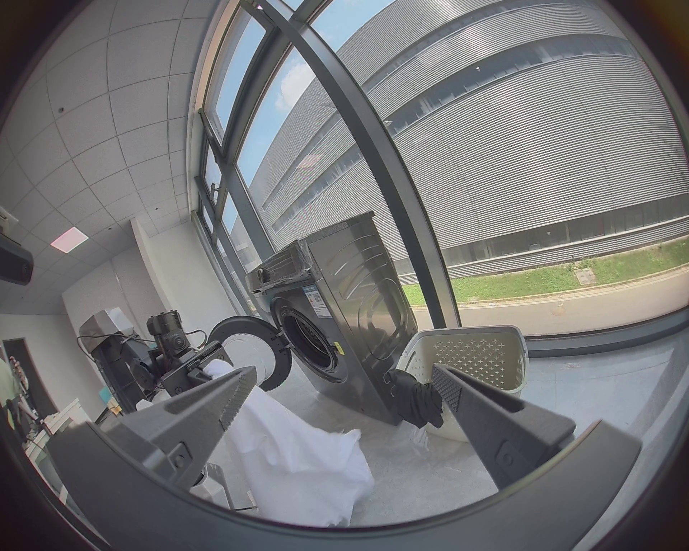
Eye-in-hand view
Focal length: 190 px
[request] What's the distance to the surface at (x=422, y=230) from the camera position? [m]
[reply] About 0.676 m
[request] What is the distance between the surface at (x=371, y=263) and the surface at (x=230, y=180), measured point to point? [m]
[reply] About 1.711 m
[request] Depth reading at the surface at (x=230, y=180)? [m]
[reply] About 1.513 m
